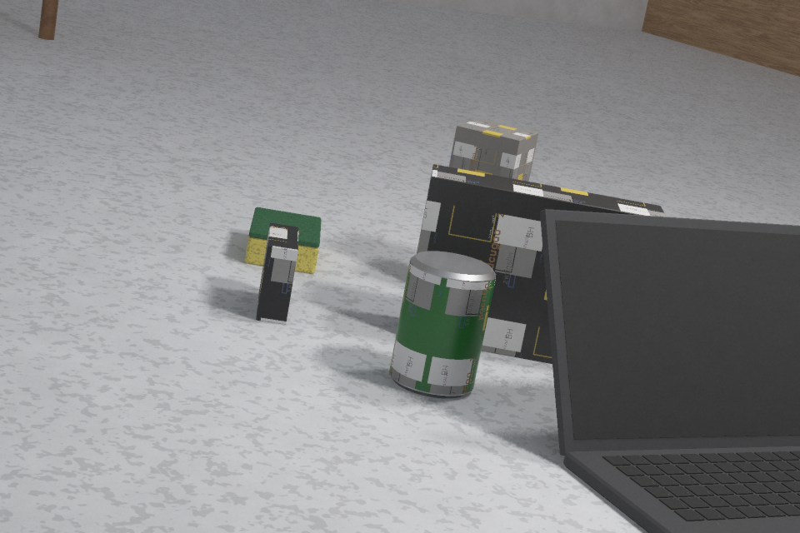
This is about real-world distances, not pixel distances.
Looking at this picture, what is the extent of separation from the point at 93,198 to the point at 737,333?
30.64 inches

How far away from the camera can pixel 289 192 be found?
1926 mm

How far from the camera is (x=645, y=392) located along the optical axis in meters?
1.231

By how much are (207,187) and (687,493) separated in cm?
89.9

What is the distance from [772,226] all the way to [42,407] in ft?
2.100

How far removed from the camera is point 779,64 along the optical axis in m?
4.706

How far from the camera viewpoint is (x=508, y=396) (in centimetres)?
132.4

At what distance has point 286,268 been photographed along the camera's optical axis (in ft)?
4.563

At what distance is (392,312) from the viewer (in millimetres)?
1502

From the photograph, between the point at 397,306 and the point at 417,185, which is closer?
the point at 397,306

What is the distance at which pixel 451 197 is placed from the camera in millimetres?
1397

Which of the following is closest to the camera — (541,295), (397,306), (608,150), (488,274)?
(488,274)

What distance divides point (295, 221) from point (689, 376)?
1.779 feet

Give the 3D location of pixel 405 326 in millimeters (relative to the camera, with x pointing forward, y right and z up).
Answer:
(1284, 5, -51)

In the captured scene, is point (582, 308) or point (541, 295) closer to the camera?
point (582, 308)

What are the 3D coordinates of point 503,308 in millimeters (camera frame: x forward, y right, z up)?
(1422, 97, -39)

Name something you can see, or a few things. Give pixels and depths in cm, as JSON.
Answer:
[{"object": "box", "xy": [277, 273], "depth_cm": 139.2}]

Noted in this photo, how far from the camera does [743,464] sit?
122.5cm
